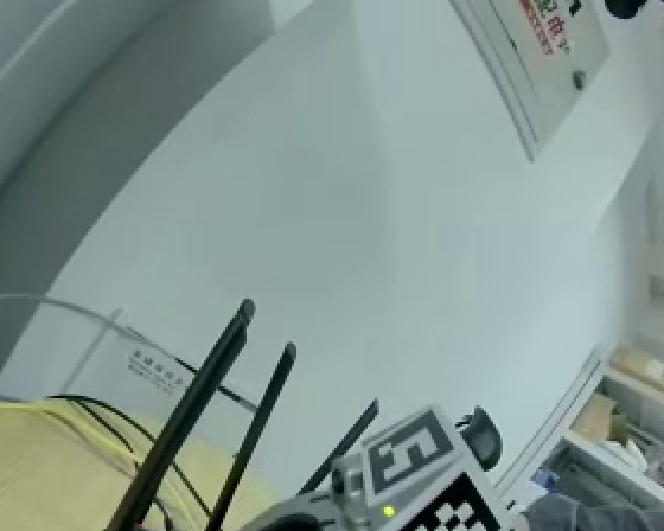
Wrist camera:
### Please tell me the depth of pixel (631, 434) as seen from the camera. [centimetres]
173.4

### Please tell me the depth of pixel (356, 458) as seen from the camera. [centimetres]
21.3

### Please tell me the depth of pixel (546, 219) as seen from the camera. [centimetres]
90.2

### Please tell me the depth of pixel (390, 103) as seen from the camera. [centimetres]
61.8

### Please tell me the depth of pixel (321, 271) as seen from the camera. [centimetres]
60.5

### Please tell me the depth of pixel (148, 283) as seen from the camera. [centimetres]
47.2

